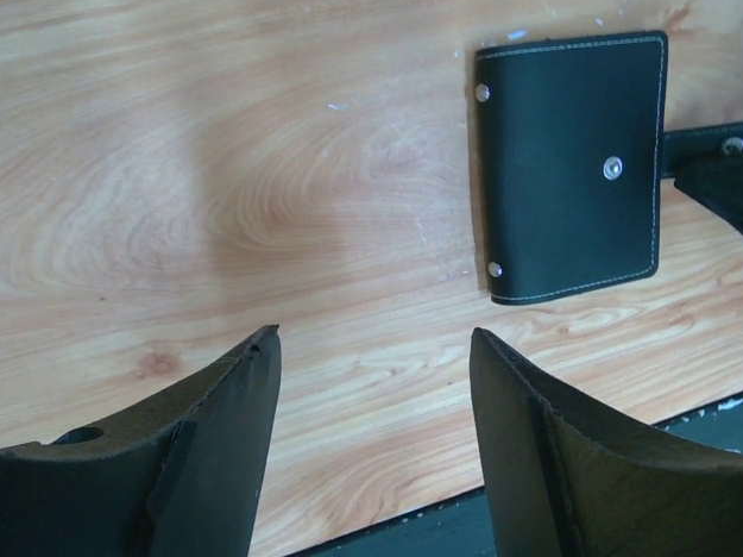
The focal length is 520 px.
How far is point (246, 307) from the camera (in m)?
0.21
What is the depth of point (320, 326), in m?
0.22
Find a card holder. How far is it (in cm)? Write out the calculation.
Pixel: (567, 92)
Edges: (568, 39), (585, 291)
Size in the image = sqrt((585 - 568)^2 + (291 - 39)^2) = 253 px
Real size: about 10.3 cm
Distance from the camera = focal length * real size / size in the image = 520 * 10.3 / 253 = 21.2 cm
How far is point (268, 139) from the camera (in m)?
0.20
